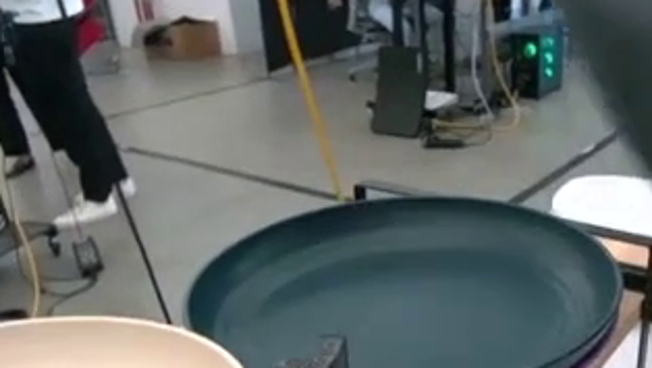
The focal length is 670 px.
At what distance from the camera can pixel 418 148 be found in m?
3.760

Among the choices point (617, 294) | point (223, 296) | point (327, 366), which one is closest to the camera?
point (327, 366)

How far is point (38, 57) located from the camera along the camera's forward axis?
108.62 inches

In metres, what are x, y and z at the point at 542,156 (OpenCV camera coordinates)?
(1.142, -0.147, 3.445)

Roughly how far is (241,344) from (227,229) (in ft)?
8.759

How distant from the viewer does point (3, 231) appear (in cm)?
284.1

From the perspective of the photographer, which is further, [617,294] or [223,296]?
[223,296]

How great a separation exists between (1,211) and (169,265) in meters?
0.800

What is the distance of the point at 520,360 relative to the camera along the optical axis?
268 mm

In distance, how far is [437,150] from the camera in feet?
12.109

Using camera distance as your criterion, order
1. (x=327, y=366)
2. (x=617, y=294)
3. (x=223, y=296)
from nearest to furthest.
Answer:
(x=327, y=366) < (x=617, y=294) < (x=223, y=296)

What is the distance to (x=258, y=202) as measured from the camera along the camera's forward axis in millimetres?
3212

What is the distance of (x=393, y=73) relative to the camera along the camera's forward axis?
4006mm

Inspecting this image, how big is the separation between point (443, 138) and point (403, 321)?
359.3 centimetres

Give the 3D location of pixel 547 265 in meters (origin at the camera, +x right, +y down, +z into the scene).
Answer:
(0.112, 0.040, 0.327)

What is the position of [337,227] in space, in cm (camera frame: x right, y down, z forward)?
(0.8, 2.5, 38.1)

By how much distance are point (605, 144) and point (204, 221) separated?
215.8 cm

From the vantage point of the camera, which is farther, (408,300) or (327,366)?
(408,300)

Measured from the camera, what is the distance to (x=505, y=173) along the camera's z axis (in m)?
3.265

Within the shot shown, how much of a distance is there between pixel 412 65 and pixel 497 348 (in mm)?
3750

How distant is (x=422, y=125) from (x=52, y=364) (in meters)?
3.727

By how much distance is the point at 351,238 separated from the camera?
0.380 m

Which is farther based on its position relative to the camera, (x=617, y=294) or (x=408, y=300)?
(x=408, y=300)
